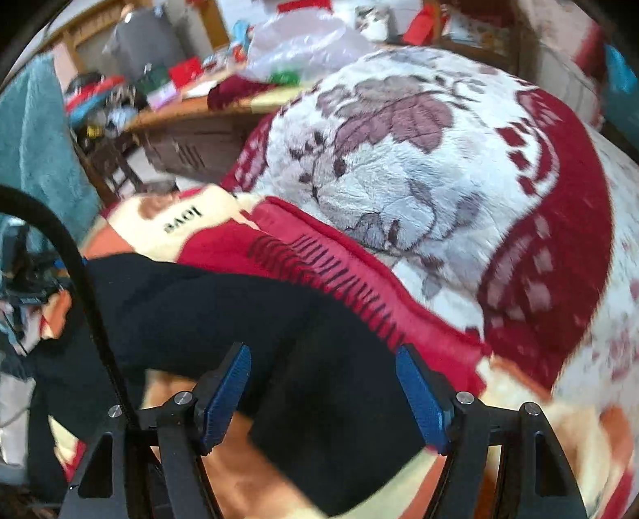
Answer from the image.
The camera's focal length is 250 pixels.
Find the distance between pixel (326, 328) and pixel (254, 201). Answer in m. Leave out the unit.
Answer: 0.199
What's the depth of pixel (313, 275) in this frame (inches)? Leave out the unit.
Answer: 7.9
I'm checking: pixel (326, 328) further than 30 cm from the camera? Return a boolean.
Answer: False
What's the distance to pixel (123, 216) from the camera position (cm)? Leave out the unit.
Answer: 36.3
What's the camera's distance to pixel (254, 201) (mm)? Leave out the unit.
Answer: 299
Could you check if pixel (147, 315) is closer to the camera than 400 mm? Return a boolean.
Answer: True
